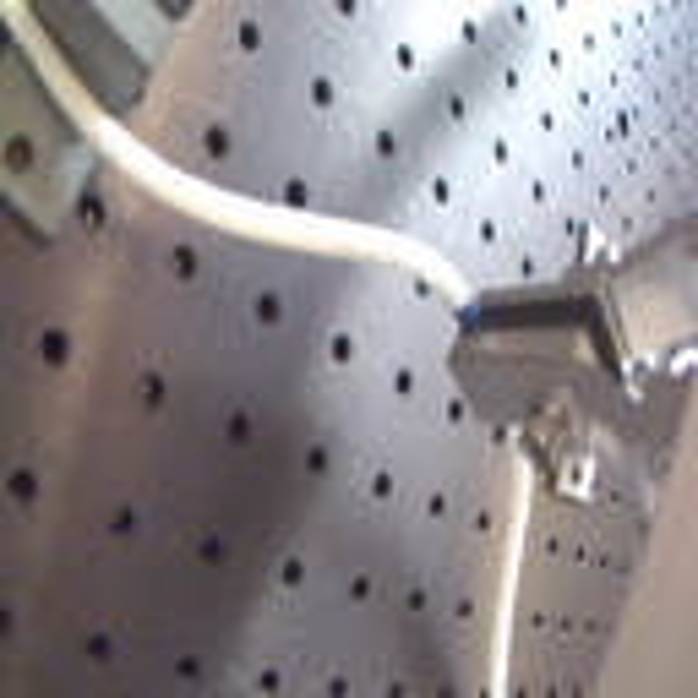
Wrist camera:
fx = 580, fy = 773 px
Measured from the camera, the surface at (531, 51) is 20.4 cm away.
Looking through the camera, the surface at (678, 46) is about 30.2 cm away.
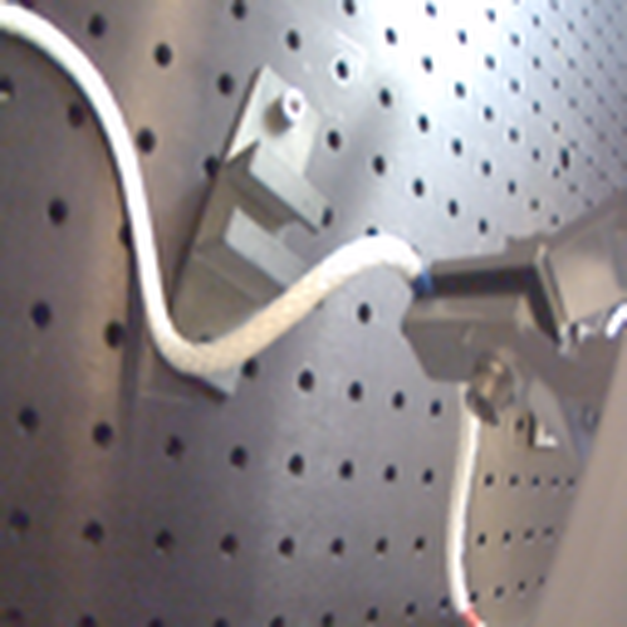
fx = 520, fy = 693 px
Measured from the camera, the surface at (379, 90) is 21.3 cm away.
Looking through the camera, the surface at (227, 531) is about 17.1 cm away.
